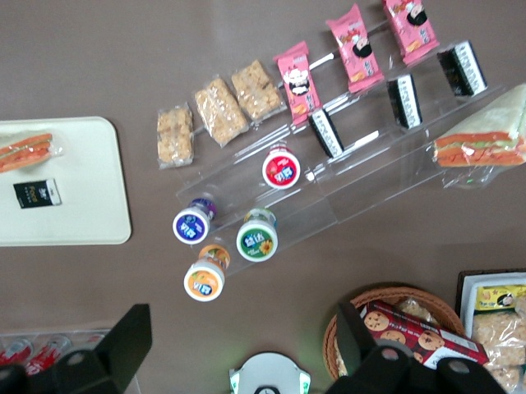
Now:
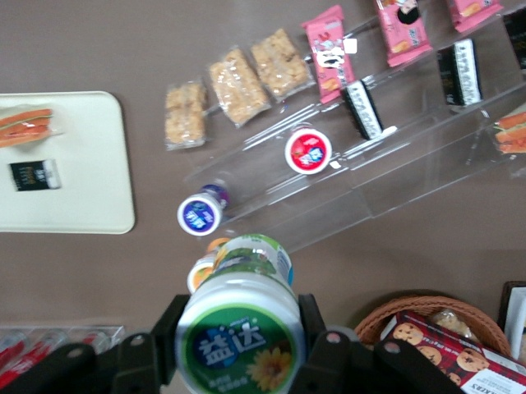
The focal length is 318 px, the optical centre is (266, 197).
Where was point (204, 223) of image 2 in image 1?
[195, 233]
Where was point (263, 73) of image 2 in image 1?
[242, 99]
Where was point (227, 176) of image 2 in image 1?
[214, 190]
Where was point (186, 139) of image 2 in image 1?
[176, 158]
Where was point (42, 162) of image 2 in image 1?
[44, 182]
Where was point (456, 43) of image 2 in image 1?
[399, 78]
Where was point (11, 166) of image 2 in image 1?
[15, 186]
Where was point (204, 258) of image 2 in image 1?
[196, 263]
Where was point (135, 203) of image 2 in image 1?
[131, 215]
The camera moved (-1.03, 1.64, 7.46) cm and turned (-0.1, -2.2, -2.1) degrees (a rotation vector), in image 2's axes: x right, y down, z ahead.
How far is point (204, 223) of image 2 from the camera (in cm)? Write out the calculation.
Same point in image 1: (195, 233)
Lens distortion: small
Corrected for the turn = (195, 233) rotated by (0.1, 2.2, 2.1) degrees = (206, 230)
Disparity in y = 230 - 223 = 7 px, too small to triangulate
Depth: about 41.9 cm
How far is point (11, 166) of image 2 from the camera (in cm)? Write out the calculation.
Same point in image 1: (15, 186)
Lens distortion: small
Corrected for the turn = (15, 186) rotated by (0.1, 2.2, 2.1) degrees = (35, 177)
Disparity in x = 35 - 11 = 24 px
Pixels from centre = 35 - 266 = -231 px
Depth = (focal length * move right - pixels from centre * move ahead) / disparity = (318 * (-1.03) - (-231) * 7.46) / 24 = (-327.54 - (-1723.26)) / 24 = 1395.72 / 24 = 58.2 cm
